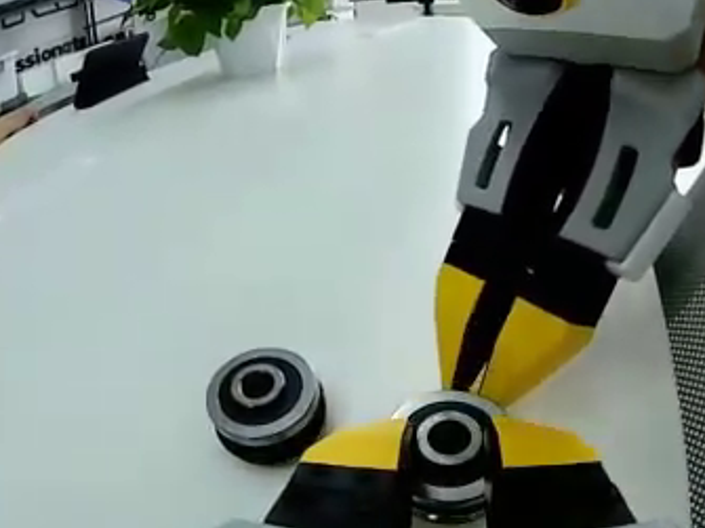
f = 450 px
[request] Is pixel 144,367 or is pixel 403,524 the farther one from the camera?
[reply] pixel 144,367
[request] The wheel at 449,436 is how far from the camera?
[reply] 0.123 metres
[request] What distance is there between the wheel at 449,436 and pixel 270,457?
[reply] 0.061 metres
